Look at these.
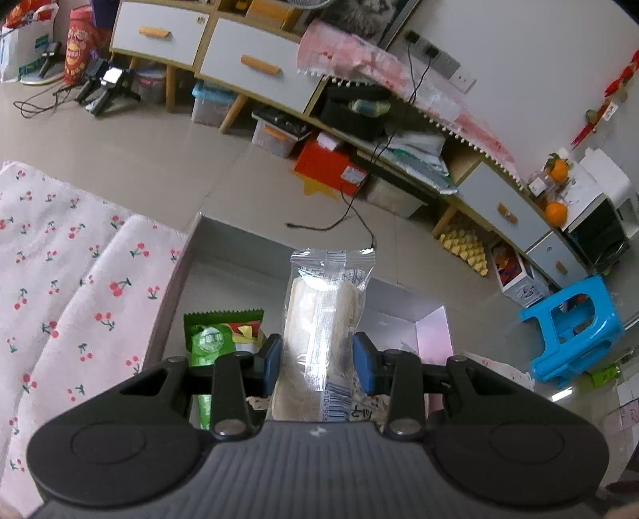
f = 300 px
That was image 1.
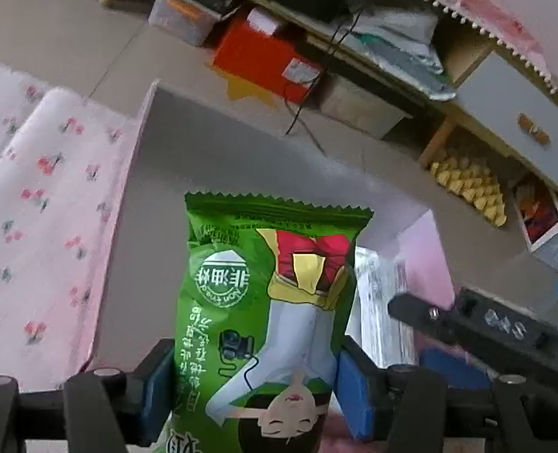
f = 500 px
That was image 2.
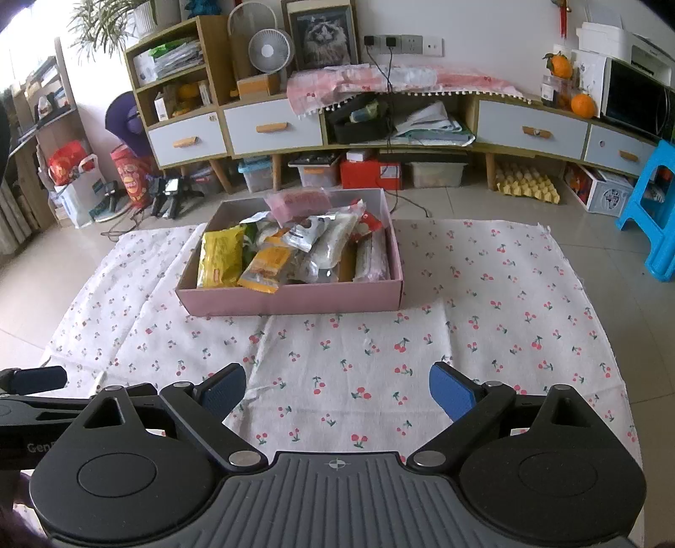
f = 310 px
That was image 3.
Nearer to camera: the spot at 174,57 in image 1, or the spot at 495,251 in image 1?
The spot at 174,57 in image 1, I think.
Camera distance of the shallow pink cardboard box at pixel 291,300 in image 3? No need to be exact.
33 centimetres or so.
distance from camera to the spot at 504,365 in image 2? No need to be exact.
The camera is 21 centimetres from the spot at 504,365 in image 2.
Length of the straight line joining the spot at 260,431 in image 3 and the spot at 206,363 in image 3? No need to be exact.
Best guess: 10 centimetres.
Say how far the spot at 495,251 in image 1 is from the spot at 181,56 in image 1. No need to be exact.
Close to 155 centimetres.
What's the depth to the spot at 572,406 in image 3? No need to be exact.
It's 7 centimetres away.
